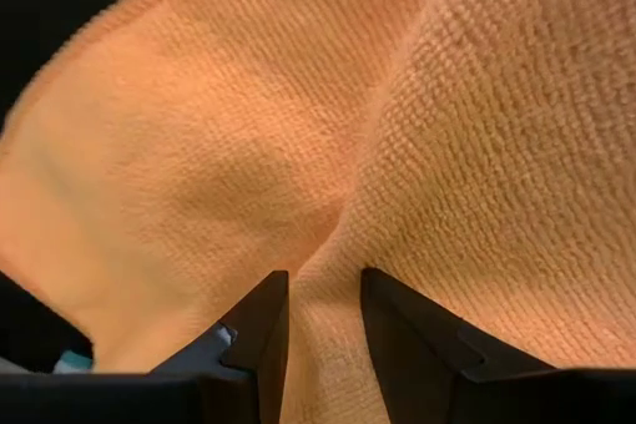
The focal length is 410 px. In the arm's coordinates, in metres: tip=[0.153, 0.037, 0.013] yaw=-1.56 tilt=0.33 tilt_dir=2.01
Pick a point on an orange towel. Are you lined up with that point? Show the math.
Orange towel: at (463, 162)
Spot straight below the gripper: (335, 291)
Offset right in the picture ≈ 0.026 m
Offset up in the picture ≈ 0.036 m
Picture right, in the arm's axes = (cos(yaw), sin(yaw)) = (cos(-1.56), sin(-1.56)) = (0.011, -1.000)
Picture up, in the arm's axes = (-sin(yaw), cos(yaw)) = (1.000, 0.011)
Move = offset right × picture right + offset up × picture up = 0.026 × (0.011, -1.000) + 0.036 × (1.000, 0.011) = (0.036, -0.026) m
Goal = tip + move = (0.153, 0.037) + (0.036, -0.026) = (0.189, 0.011) m
Distance to move = √(0.036² + (-0.026)²) = 0.044 m
Lined up (within 0.02 m)? 0.044 ≥ 0.02, so no
